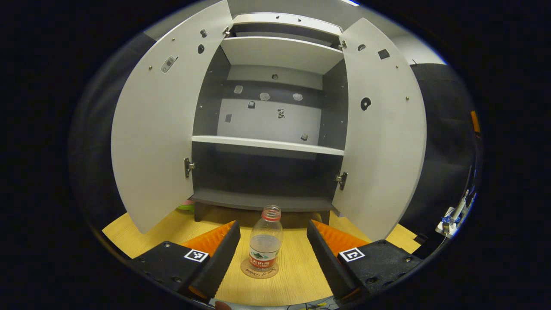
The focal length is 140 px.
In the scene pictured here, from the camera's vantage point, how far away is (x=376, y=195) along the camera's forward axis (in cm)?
22.4

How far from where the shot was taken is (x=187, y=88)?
0.250 metres

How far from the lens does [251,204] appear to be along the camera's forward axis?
0.363 metres

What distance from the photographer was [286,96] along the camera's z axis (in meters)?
0.598

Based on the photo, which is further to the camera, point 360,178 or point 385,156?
point 360,178

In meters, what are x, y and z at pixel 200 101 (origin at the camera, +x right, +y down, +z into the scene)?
(-0.236, -0.201, 0.359)

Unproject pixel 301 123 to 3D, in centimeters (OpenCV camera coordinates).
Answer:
(12.8, -18.6, 63.0)

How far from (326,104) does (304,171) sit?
1.213 ft

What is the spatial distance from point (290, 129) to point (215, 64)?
47.1cm

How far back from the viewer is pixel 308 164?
0.618 m

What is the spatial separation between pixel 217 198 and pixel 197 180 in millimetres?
100

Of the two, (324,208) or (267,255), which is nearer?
(267,255)

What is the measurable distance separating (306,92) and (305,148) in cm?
42.2

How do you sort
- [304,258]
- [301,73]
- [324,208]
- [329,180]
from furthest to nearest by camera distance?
[301,73], [329,180], [324,208], [304,258]

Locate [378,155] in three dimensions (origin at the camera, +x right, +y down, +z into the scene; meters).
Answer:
(0.225, -0.006, 0.239)

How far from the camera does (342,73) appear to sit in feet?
1.281

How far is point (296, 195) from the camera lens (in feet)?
1.488

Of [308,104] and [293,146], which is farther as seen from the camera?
[308,104]

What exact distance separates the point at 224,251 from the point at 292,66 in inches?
30.36

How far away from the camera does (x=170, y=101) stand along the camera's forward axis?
202 millimetres

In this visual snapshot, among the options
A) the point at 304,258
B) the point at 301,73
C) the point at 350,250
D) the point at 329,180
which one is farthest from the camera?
the point at 301,73

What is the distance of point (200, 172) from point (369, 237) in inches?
20.45

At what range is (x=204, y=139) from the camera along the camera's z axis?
33.5 centimetres
